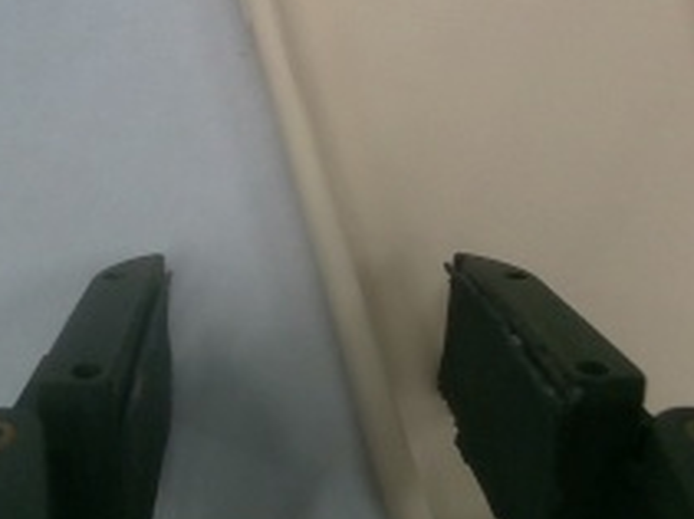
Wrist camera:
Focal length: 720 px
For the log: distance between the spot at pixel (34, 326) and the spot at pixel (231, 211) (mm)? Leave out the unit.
36
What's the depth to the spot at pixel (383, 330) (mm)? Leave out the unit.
108
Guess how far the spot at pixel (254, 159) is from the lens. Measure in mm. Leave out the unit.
115
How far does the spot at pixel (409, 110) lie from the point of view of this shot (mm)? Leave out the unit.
123
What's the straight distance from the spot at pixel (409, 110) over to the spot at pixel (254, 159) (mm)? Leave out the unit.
28
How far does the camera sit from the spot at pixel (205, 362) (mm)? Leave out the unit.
109
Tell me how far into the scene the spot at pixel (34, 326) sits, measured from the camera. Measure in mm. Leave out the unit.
104
